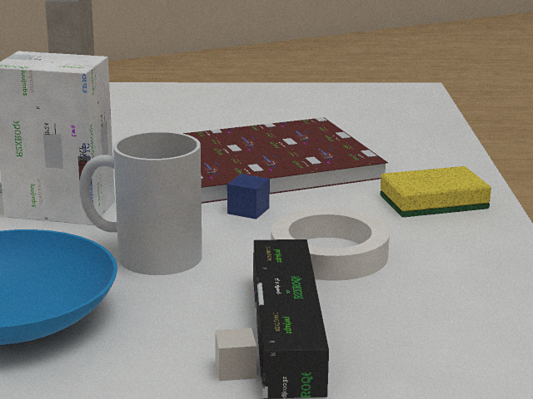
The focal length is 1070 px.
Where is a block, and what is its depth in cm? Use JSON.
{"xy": [248, 196], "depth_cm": 105.2}
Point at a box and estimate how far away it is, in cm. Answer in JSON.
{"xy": [54, 135], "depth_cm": 101.1}
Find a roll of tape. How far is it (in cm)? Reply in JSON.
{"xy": [338, 228], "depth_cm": 101.3}
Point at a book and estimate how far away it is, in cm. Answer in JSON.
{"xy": [284, 157], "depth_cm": 117.0}
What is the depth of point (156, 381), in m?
0.778
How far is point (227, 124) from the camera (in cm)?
133.5
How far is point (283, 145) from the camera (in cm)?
120.8
